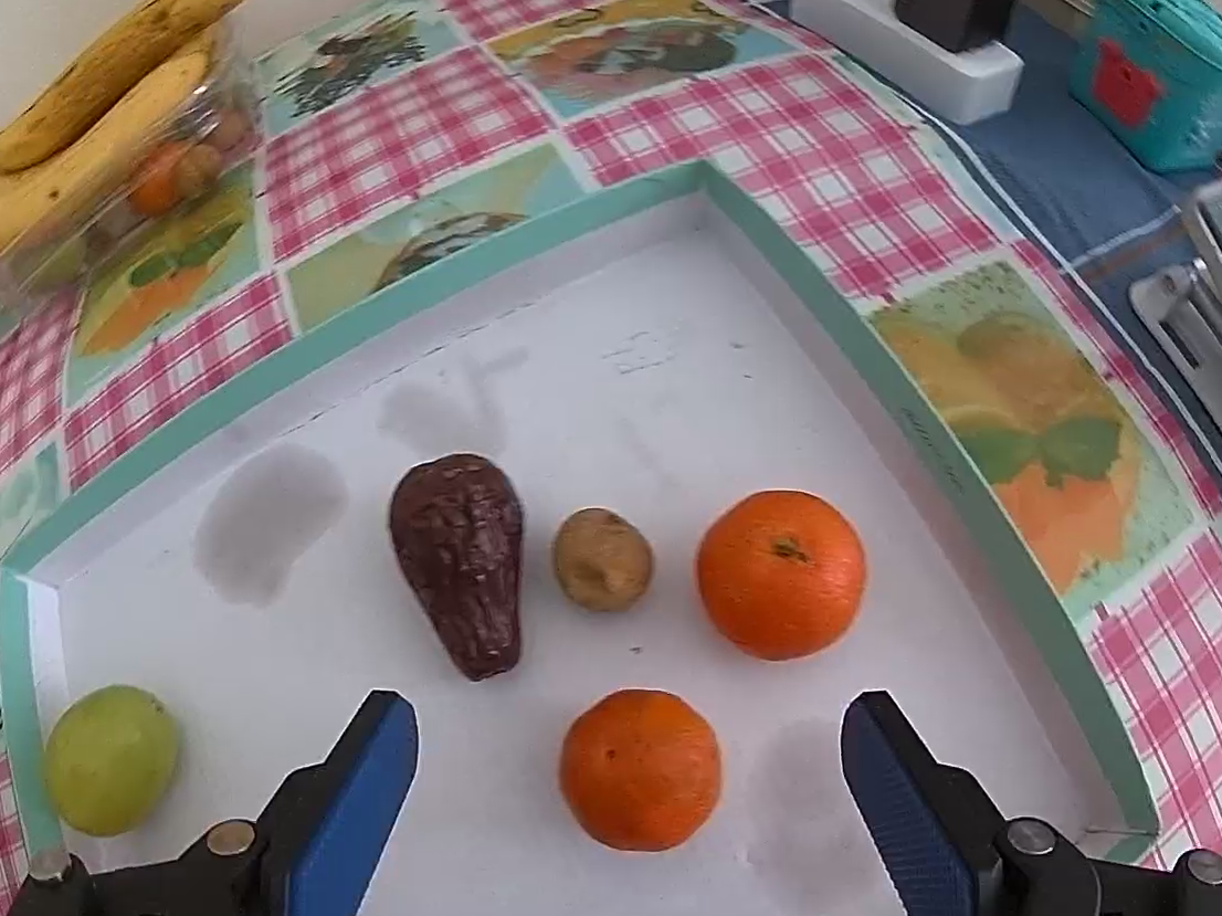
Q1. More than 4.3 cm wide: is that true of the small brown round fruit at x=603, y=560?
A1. Nope.

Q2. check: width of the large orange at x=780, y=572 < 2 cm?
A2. Nope.

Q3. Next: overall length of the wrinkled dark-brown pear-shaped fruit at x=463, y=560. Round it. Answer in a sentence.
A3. Along its longest axis, the wrinkled dark-brown pear-shaped fruit at x=463, y=560 measures 5 cm.

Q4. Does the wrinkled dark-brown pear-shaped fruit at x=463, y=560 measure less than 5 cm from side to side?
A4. Yep.

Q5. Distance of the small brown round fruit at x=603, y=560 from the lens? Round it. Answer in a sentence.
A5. The small brown round fruit at x=603, y=560 lies at roughly 15 cm from the camera.

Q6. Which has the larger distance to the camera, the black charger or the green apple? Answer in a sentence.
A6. Between the black charger and the green apple, the greater distance from the camera belongs to the black charger.

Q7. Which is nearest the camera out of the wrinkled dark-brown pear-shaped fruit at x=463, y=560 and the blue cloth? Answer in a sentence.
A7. In the depth comparison of the wrinkled dark-brown pear-shaped fruit at x=463, y=560 and the blue cloth, the closer one is the wrinkled dark-brown pear-shaped fruit.

